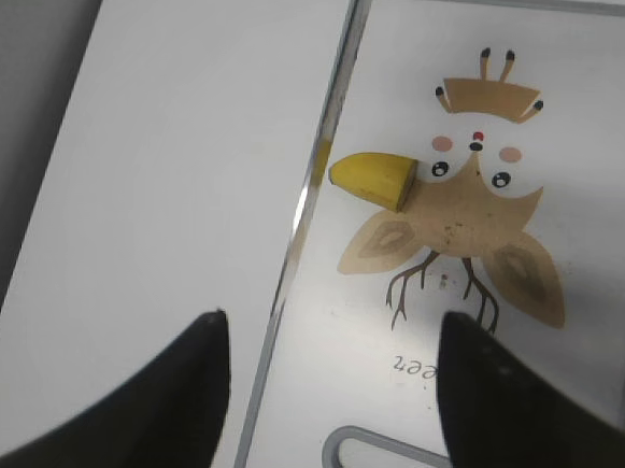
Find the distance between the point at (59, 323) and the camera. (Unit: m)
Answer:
0.420
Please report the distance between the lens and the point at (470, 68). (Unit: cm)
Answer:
35.1
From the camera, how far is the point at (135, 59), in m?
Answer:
0.431
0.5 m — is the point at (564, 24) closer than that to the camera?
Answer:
yes
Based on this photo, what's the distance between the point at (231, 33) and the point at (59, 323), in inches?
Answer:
10.3
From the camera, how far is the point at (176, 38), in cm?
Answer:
42.3
